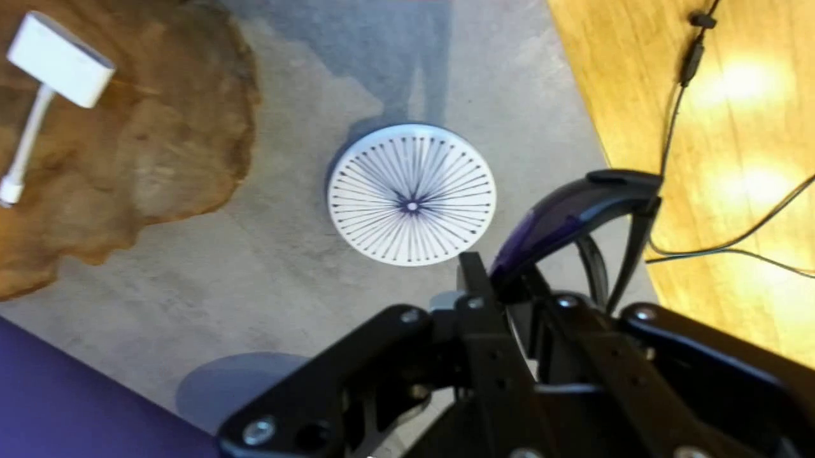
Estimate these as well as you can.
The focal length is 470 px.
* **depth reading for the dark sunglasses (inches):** 5.1
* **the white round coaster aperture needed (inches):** 4.0
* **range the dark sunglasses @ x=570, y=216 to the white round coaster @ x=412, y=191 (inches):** 6.2
